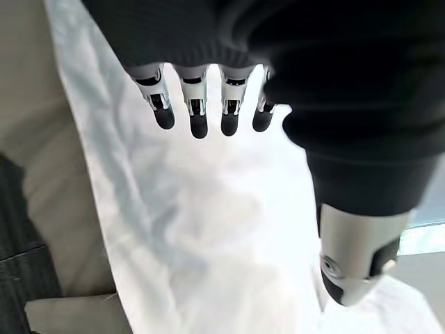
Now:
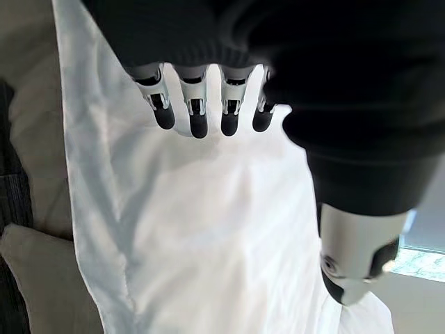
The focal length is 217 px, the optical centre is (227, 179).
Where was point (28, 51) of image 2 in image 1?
[38, 133]
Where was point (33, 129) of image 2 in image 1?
[50, 199]
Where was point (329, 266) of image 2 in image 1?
on the gripper
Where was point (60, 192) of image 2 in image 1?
[85, 249]
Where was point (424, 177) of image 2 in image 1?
on the gripper
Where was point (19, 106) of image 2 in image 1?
[34, 183]
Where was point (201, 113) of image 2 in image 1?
on the gripper
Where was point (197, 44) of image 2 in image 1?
on the gripper
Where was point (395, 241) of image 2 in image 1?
on the gripper
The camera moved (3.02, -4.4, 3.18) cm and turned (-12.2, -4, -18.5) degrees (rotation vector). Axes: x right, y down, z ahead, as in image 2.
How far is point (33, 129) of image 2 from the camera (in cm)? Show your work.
In image 1: (50, 199)
Lens distortion: small
Without the rotation = (50, 199) rotated by (12.2, 4, 18.5) degrees = (79, 100)
Parallax in x = 79 - 33 = 46 px
Pixels from centre = 79 - 227 = -148 px
Depth = (focal length * move right - pixels from centre * move ahead) / parallax = (217 * 3.02 - (-148) * 3.18) / 46 = (655.34 - (-470.64)) / 46 = 1125.98 / 46 = 24.5 cm
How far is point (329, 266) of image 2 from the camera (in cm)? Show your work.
In image 1: it moves with the camera, so can't triangulate
Depth ~ 8.3 cm
